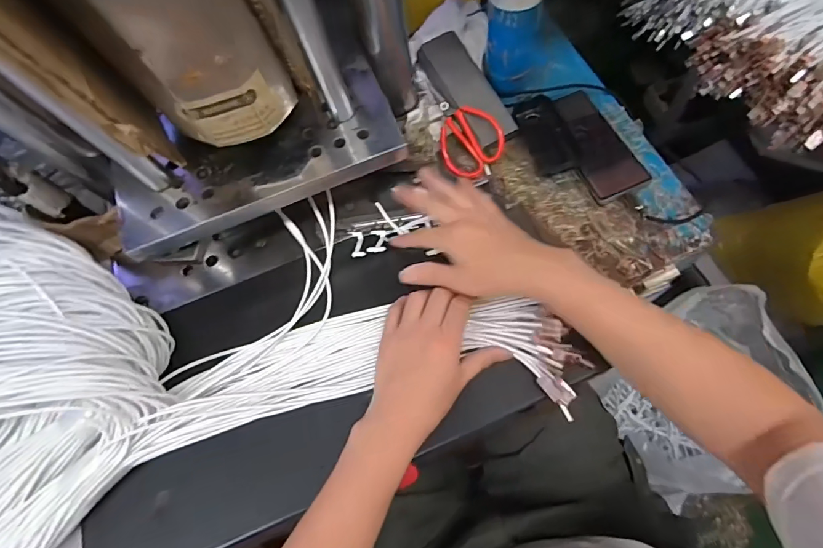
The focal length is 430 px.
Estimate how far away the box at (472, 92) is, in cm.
53.8
